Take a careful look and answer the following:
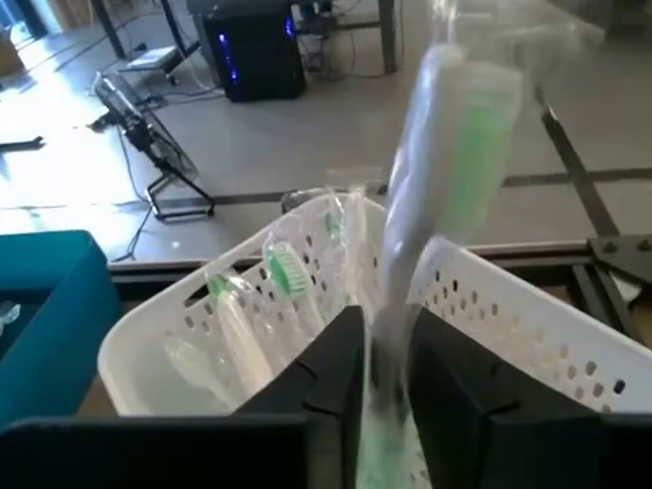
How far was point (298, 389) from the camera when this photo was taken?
6.4 cm

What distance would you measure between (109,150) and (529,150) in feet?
7.219

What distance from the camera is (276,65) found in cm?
265.2

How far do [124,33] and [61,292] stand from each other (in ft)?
14.322

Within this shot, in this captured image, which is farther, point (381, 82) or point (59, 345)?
point (381, 82)

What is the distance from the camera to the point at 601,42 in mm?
2655

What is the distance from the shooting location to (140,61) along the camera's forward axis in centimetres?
324.4

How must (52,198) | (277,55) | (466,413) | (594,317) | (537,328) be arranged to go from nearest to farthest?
(466,413), (537,328), (594,317), (52,198), (277,55)

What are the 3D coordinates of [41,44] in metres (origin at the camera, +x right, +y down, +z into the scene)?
(-2.803, -1.977, 4.436)

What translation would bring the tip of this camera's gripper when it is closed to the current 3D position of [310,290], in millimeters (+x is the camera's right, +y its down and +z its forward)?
(-23, 2, 93)

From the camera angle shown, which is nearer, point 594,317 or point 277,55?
point 594,317

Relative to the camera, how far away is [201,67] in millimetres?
3323

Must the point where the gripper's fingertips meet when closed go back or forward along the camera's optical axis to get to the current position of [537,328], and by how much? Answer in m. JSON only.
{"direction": "forward", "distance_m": 0.068}

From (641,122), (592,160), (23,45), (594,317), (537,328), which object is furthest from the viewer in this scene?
(23,45)

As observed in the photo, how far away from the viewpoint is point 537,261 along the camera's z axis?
278 mm

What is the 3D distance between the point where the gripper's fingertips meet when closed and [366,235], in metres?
0.103

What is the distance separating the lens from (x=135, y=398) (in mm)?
172

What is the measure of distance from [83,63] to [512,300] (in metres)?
4.501

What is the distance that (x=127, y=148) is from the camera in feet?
8.163

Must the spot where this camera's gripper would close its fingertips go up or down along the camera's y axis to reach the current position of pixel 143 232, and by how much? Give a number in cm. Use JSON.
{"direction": "up", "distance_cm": 6.7}

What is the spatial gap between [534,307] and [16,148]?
128.47 inches

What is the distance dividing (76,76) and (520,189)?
350.4 centimetres

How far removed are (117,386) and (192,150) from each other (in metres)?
2.376

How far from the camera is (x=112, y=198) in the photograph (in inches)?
83.51

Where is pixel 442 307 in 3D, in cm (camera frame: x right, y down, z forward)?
(5.6, 3.0, 21.0)

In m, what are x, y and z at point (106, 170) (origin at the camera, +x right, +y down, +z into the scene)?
(-1.140, -0.386, 2.338)
